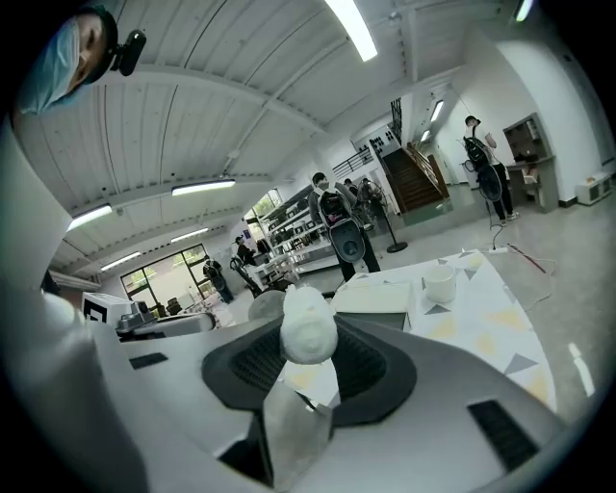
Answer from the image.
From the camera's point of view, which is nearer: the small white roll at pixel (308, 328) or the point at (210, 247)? small white roll at pixel (308, 328)
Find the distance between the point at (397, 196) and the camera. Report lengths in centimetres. 399.1
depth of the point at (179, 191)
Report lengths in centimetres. 180.7
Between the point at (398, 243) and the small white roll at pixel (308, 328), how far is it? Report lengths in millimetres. 3166
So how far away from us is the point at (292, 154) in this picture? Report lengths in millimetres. 3280
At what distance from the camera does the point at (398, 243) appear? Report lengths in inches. 105.3
